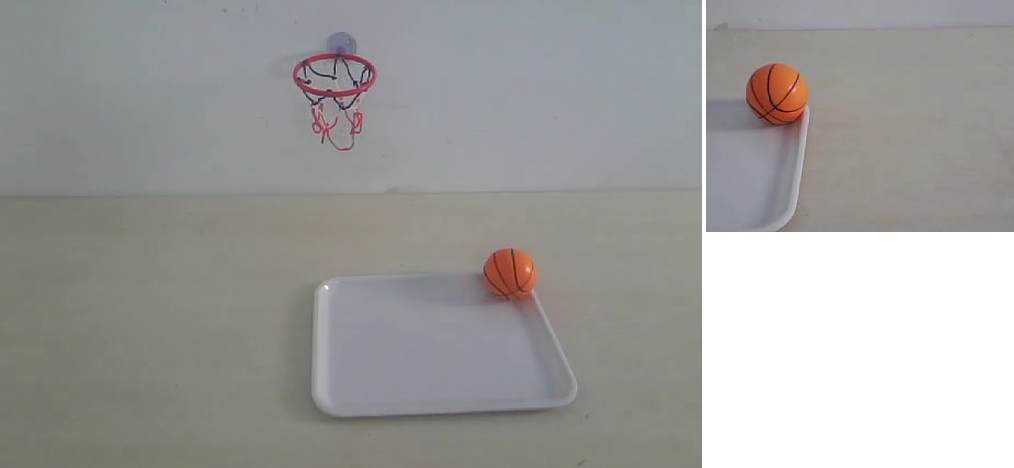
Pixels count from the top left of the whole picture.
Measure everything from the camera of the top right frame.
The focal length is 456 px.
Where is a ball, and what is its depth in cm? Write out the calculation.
Position in the image: (777, 94)
Endpoints: (746, 94), (807, 94)
Apparent size = 807 - 746 = 61 px
True size ≈ 5.7 cm
Distance from the camera = focal length * true size / apparent size = 456 * 5.7 / 61 = 42.6 cm
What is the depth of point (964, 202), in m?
0.370
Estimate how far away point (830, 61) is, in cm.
57.6
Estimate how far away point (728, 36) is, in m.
0.645
